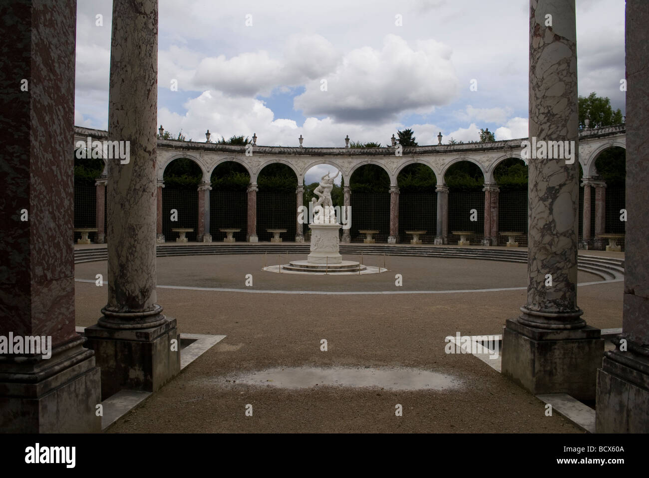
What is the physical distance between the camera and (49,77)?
3.57 meters

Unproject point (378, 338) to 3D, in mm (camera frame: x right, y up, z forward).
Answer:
(898, -1652, 7547)

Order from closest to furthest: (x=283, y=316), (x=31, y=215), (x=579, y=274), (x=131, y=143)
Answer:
(x=31, y=215)
(x=131, y=143)
(x=283, y=316)
(x=579, y=274)

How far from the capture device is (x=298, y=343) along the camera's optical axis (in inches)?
283

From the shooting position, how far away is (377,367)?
606 centimetres

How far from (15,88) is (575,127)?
18.4 feet

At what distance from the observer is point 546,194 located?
537 cm

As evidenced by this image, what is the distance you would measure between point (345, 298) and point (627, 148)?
8143mm

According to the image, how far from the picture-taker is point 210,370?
19.5 feet

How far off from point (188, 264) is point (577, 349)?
737 inches

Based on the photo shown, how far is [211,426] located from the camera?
4277 mm

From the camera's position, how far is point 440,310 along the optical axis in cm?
995

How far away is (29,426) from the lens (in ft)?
10.9

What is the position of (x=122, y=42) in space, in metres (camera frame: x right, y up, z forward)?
(-2.36, 2.28, 5.30)

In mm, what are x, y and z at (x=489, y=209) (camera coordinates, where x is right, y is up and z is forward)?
(12445, 2196, 34219)

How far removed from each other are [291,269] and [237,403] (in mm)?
14277

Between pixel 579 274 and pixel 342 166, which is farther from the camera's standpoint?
pixel 342 166

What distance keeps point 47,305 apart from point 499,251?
1077 inches

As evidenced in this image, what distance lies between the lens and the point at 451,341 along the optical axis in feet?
23.7

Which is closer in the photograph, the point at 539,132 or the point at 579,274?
the point at 539,132

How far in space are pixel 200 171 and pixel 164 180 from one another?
4658 millimetres

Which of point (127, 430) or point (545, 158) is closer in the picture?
point (127, 430)

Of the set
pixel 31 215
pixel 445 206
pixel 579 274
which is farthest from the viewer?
pixel 445 206
